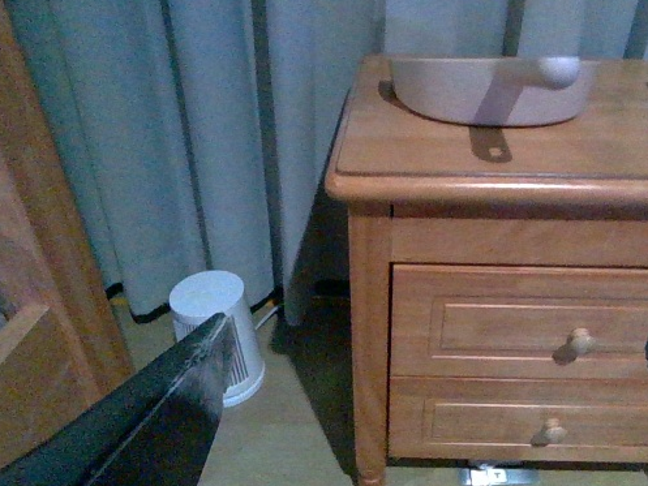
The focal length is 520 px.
The side offset from the fingertips to the wooden nightstand at pixel (519, 256) works out to 106 mm right.
